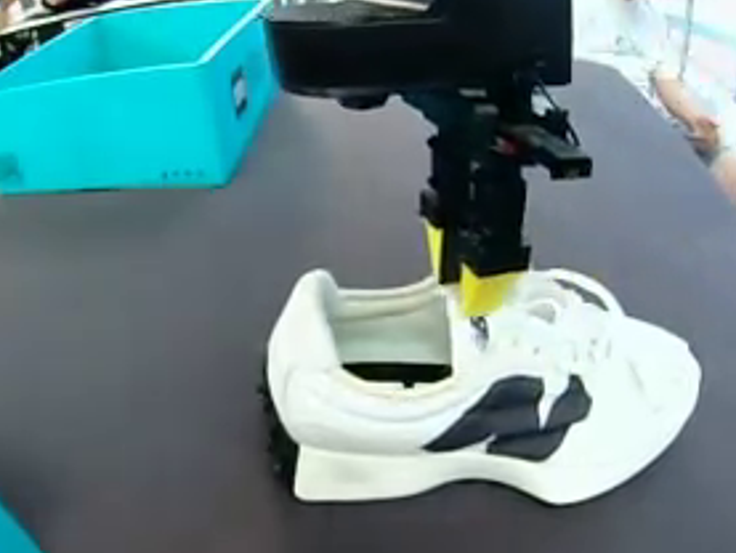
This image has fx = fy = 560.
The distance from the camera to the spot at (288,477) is 312mm.
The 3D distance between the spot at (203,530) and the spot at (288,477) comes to 59mm.
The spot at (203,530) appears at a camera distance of 279mm.
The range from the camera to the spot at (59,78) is 699mm.
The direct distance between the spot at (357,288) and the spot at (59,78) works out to 578mm.
